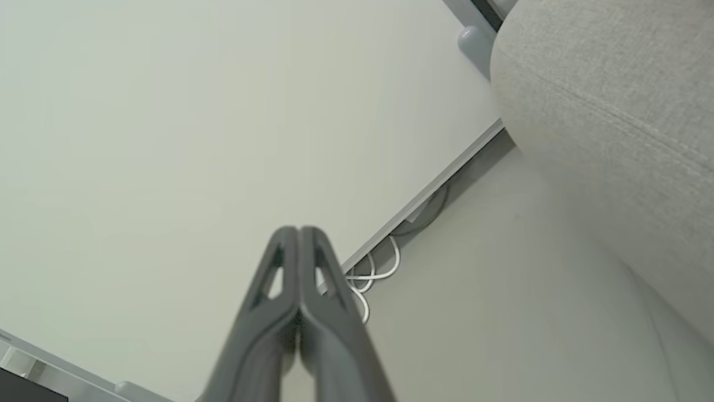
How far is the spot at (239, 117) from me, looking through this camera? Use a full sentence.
Relative to the camera, the spot at (239, 117) sits at a depth of 0.707 metres.
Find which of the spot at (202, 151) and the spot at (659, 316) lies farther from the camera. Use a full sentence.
Of the spot at (202, 151) and the spot at (659, 316), the one sitting further away is the spot at (202, 151).
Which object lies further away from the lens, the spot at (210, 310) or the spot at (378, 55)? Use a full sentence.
Of the spot at (210, 310) and the spot at (378, 55), the one farther from the camera is the spot at (210, 310).
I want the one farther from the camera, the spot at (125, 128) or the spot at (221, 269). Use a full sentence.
Out of the spot at (125, 128) and the spot at (221, 269), the one further from the camera is the spot at (221, 269).
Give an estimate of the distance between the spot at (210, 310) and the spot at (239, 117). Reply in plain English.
Straight-line distance, the spot at (210, 310) to the spot at (239, 117): 0.404 metres.
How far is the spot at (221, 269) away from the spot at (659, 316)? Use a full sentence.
The real-world distance between the spot at (221, 269) and the spot at (659, 316) is approximately 0.665 metres.
